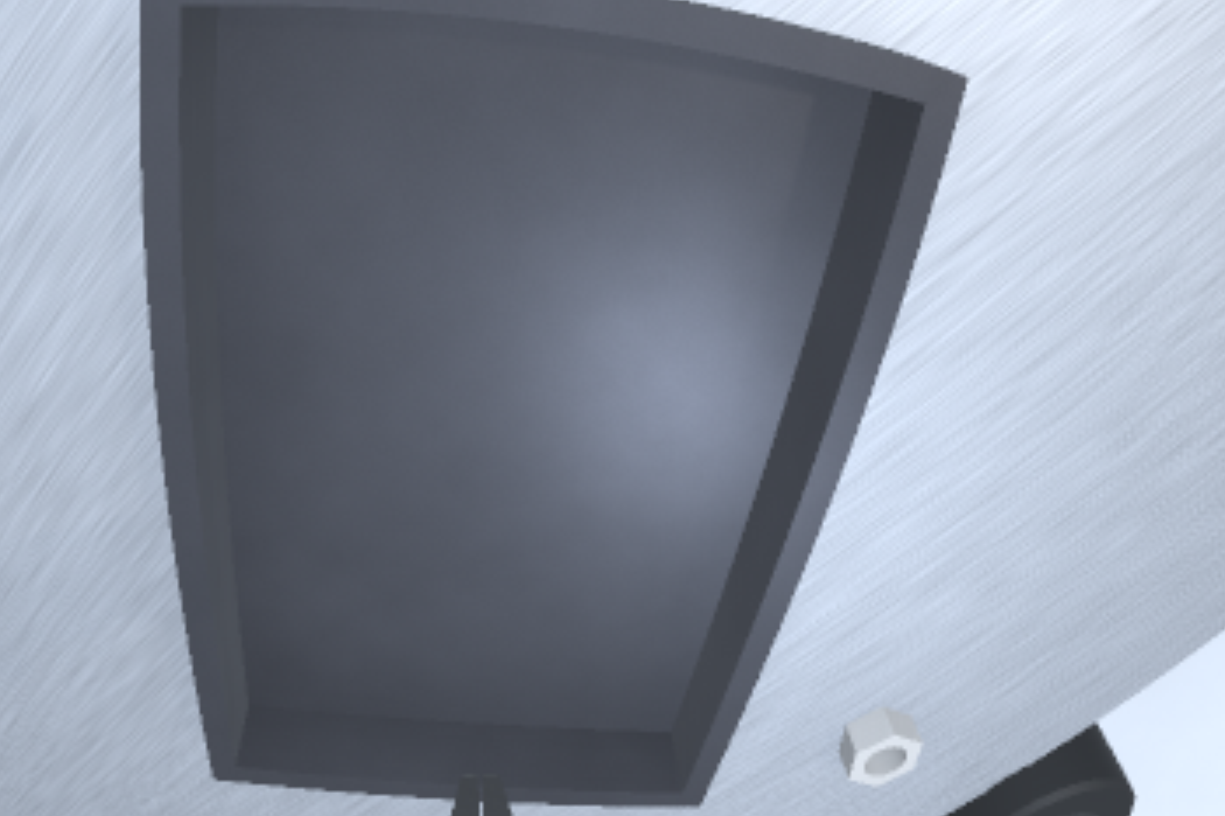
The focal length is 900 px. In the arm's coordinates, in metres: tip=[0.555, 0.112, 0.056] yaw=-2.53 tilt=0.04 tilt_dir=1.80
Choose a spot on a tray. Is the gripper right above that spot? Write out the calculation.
Tray: at (505, 358)
Going straight down, the gripper lands at: (478, 414)
Offset right in the picture ≈ 0.005 m
Offset up in the picture ≈ 0.015 m
Picture right, in the arm's axes = (cos(yaw), sin(yaw)) = (cos(-2.53), sin(-2.53)) = (-0.819, -0.574)
Picture up, in the arm's axes = (-sin(yaw), cos(yaw)) = (0.574, -0.819)
Move = offset right × picture right + offset up × picture up = 0.005 × (-0.819, -0.574) + 0.015 × (0.574, -0.819) = (0.005, -0.015) m
Goal = tip + move = (0.555, 0.112) + (0.005, -0.015) = (0.560, 0.097) m
Length of the move = √(0.005² + (-0.015)²) = 0.016 m
Lined up (within 0.02 m)? 0.016 < 0.02, so yes
